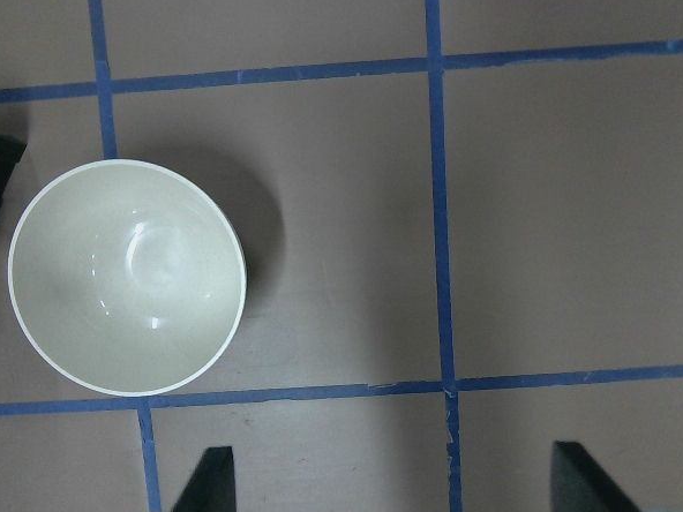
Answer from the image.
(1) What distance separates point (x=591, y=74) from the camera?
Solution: 15.0 inches.
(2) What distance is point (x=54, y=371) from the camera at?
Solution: 16.6 inches.
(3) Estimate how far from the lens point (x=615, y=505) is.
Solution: 4.4 inches.
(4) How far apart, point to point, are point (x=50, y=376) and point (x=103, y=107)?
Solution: 8.4 inches.
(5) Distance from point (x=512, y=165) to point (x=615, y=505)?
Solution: 12.2 inches.
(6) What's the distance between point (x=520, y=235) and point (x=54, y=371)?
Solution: 14.8 inches.
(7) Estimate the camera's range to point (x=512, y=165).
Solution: 15.3 inches.
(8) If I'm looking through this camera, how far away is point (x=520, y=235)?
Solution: 15.5 inches.
